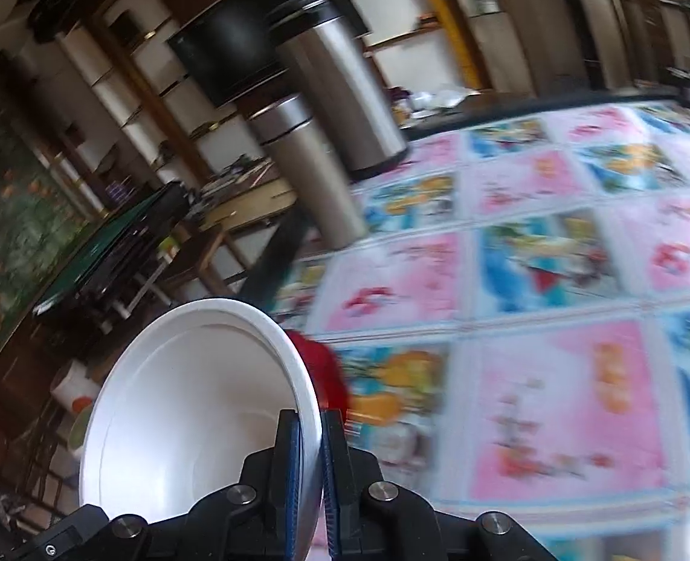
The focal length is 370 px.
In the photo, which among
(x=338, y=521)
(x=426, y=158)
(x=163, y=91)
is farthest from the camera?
(x=163, y=91)

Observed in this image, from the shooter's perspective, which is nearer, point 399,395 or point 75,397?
point 399,395

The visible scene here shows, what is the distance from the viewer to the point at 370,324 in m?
0.337

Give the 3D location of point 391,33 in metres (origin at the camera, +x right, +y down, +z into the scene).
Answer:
(0.339, -1.580, 1.976)

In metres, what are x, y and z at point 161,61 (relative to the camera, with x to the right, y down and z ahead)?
(-1.356, -1.775, 2.277)

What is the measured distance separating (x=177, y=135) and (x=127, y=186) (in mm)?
835

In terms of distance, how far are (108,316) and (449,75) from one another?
2.536 metres

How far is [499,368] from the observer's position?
0.243 metres

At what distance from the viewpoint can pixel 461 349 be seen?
0.271 m

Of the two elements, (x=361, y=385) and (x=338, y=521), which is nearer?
(x=338, y=521)

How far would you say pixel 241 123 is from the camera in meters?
2.619

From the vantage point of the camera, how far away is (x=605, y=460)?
15.8 centimetres

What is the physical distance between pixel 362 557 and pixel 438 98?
2.417m

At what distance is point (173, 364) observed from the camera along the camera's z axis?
0.558 feet

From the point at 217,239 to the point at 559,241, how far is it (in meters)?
1.575

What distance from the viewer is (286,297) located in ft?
1.413

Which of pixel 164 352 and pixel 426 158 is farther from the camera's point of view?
pixel 426 158

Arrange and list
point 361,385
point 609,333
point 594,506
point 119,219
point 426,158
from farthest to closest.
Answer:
point 119,219, point 426,158, point 361,385, point 609,333, point 594,506

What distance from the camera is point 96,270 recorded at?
134.0 centimetres

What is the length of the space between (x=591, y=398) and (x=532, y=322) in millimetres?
79

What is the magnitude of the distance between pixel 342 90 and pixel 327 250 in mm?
258

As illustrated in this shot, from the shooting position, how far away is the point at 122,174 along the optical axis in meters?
3.019

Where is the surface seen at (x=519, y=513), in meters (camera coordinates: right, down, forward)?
(0.103, 0.126, 0.162)
